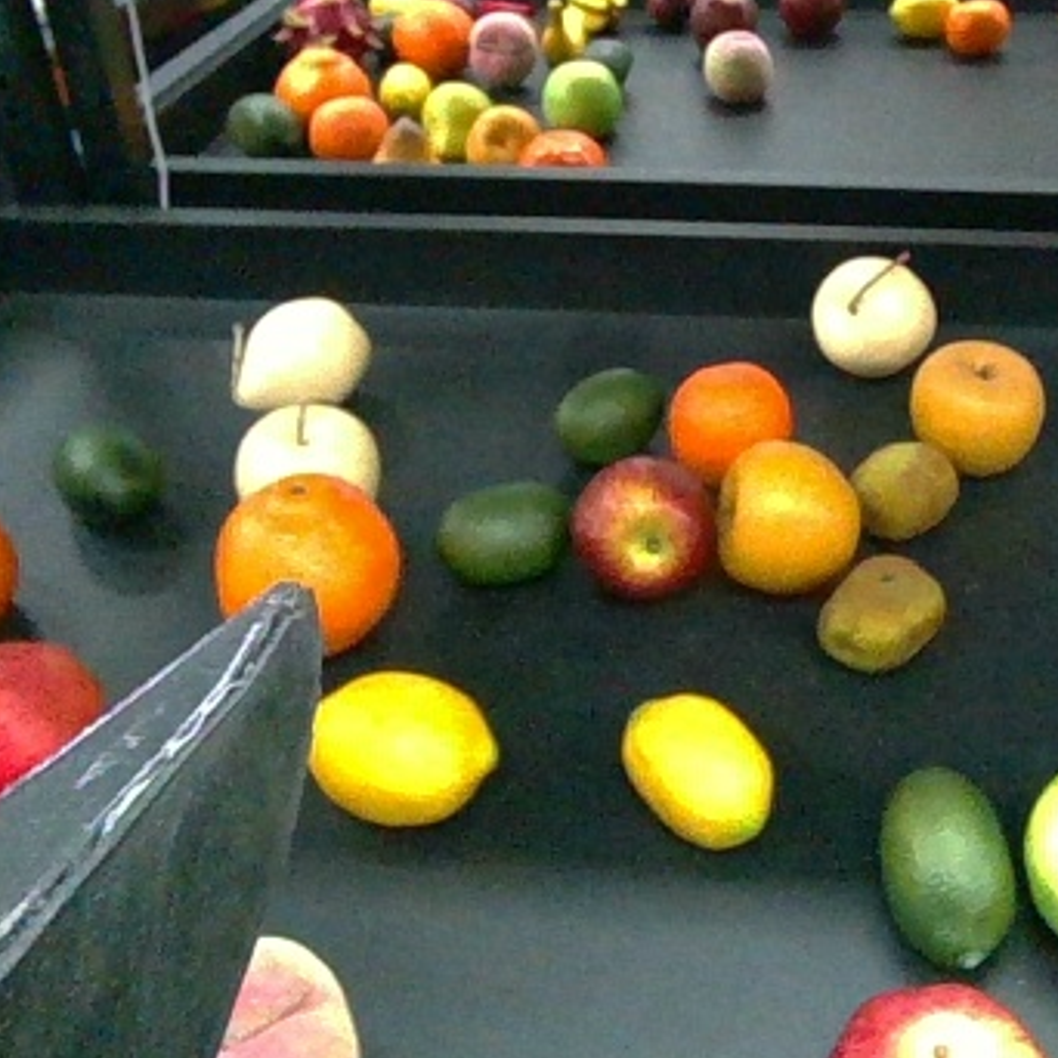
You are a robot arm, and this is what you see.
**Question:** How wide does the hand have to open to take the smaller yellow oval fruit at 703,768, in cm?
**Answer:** 5.7 centimetres

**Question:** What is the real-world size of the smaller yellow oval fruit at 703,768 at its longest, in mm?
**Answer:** 84 millimetres

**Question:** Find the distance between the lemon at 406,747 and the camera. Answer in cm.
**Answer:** 55.6 centimetres

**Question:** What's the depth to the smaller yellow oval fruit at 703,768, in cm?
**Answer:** 55.6 centimetres

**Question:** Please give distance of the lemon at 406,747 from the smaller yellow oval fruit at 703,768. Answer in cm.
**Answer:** 13.5 centimetres

